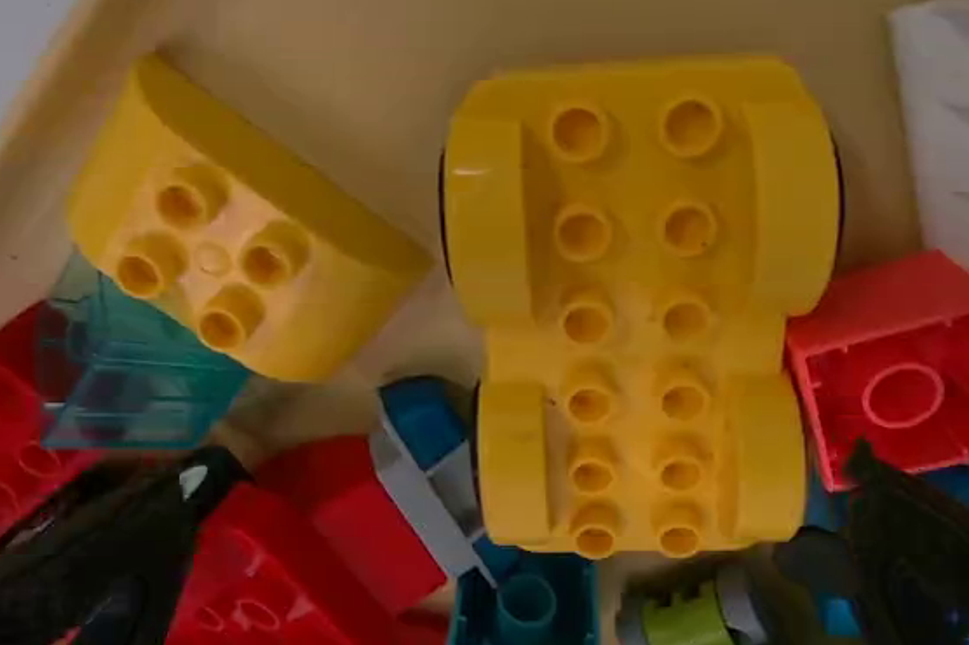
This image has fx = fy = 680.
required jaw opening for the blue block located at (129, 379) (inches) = 1.5
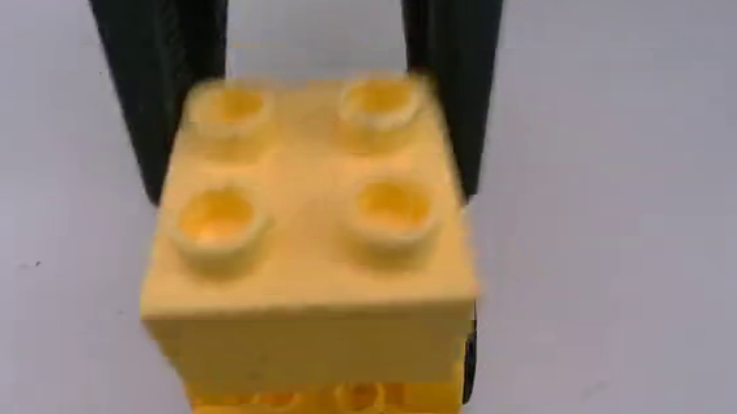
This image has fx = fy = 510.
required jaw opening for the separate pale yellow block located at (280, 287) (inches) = 1.2
